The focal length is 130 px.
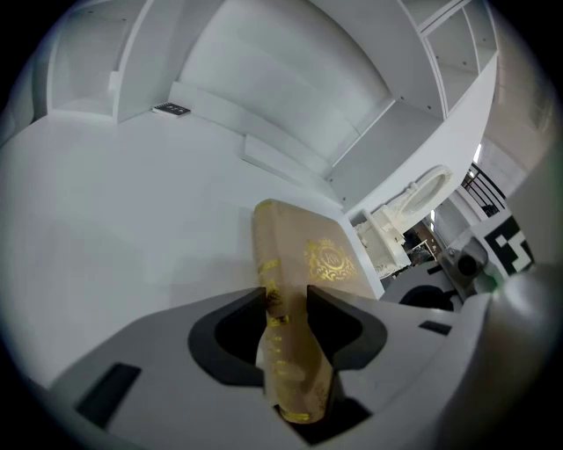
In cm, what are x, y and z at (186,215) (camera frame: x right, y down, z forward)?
(-11.4, -0.9, 13.2)

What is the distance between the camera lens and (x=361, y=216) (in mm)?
984

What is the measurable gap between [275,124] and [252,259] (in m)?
0.472

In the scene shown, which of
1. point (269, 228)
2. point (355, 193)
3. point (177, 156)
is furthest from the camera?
point (355, 193)

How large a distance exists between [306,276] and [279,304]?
0.038 metres

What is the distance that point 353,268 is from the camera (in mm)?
177

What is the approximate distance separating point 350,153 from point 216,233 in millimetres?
615

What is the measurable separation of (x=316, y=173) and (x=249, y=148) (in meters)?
0.351

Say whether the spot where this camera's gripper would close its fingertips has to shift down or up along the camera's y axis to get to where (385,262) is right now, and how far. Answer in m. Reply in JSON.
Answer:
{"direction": "down", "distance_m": 0.201}

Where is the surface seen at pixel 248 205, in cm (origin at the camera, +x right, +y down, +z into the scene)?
(-5.8, -3.0, 20.6)

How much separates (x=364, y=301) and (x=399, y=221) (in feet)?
4.857

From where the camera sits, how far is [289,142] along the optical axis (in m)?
0.460

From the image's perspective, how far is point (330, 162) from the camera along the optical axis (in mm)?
569

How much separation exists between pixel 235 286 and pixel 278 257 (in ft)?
0.177

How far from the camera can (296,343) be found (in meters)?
0.090

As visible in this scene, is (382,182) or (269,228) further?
(382,182)

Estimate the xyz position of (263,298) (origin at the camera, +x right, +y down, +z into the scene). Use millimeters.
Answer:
(-18, 62, 100)

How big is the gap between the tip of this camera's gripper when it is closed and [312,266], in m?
0.034

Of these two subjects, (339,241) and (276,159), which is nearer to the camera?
(339,241)

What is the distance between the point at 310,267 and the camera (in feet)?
0.436

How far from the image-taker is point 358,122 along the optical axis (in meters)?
0.441

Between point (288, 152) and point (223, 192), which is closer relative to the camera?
point (223, 192)

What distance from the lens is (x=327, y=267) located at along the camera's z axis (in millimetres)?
147

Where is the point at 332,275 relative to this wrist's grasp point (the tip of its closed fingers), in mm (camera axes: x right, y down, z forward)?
(48, 7, 34)

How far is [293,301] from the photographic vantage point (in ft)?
0.322

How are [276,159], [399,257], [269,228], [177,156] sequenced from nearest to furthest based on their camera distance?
1. [269,228]
2. [177,156]
3. [276,159]
4. [399,257]

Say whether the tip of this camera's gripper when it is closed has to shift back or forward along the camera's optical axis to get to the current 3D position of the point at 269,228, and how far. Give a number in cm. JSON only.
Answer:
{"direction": "forward", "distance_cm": 3.4}
